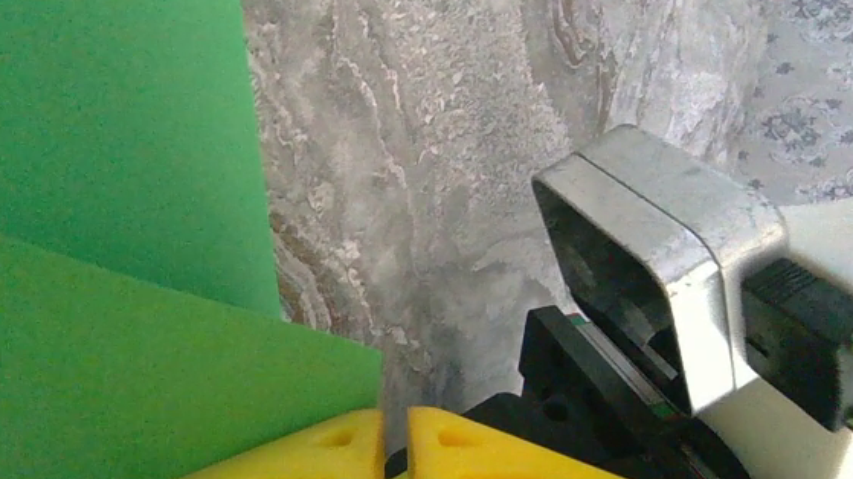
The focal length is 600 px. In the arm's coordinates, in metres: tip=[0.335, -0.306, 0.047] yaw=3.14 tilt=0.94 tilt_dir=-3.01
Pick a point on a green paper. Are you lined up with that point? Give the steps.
Green paper: pixel (60, 386)
Going straight down, the gripper lands at: (261, 375)
Offset right in the picture ≈ -0.040 m
Offset up in the picture ≈ 0.026 m
Picture right, in the arm's axes = (cos(yaw), sin(yaw)) = (cos(3.14), sin(3.14)) = (-1.000, 0.002)
Picture up, in the arm's axes = (-sin(yaw), cos(yaw)) = (-0.002, -1.000)
Move = offset right * picture right + offset up * picture up = -0.040 * (-1.000, 0.002) + 0.026 * (-0.002, -1.000) = (0.040, -0.026) m
Goal = tip + move = (0.335, -0.306) + (0.040, -0.026) = (0.375, -0.332) m
Length of the move = sqrt(0.040^2 + (-0.026)^2) = 0.048 m
Lined up (within 0.02 m)? 0.048 >= 0.02, so no
